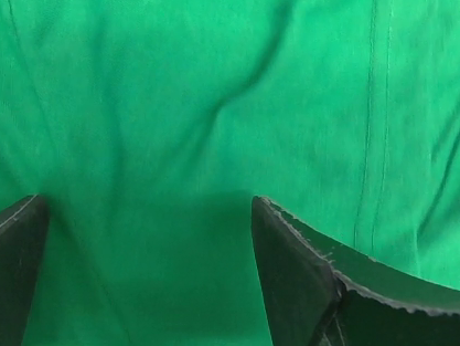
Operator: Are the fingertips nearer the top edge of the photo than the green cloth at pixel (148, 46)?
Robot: nope
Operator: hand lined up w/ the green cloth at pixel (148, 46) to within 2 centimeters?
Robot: nope
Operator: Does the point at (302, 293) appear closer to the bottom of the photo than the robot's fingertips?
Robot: yep
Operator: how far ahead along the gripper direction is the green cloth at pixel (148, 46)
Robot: about 42 millimeters
